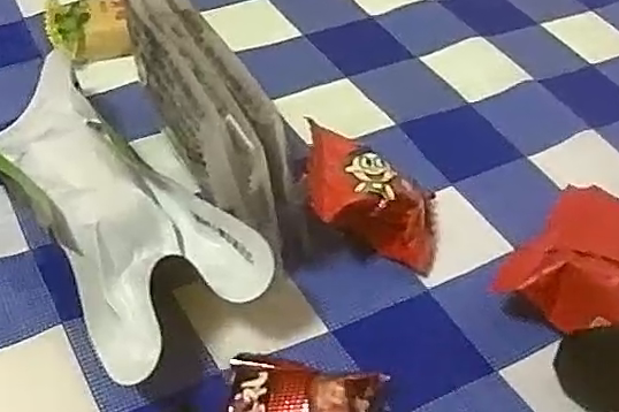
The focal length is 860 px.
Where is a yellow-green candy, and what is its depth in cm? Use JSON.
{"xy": [90, 27], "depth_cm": 26.7}
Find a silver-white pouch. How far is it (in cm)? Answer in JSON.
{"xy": [96, 208], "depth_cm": 19.0}
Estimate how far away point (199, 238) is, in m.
0.176
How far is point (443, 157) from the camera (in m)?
0.241
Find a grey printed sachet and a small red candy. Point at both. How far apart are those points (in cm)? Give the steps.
Grey printed sachet: at (211, 105), depth ≈ 19.0 cm
Small red candy: at (372, 191), depth ≈ 19.8 cm
Offset across the image ≈ 4.1 cm
Depth offset = 19.8 − 19.0 = 0.8 cm
Total distance = √(offset across the image² + depth offset²) = √(4.1² + 0.8²) = 4.2 cm
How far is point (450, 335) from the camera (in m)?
0.196
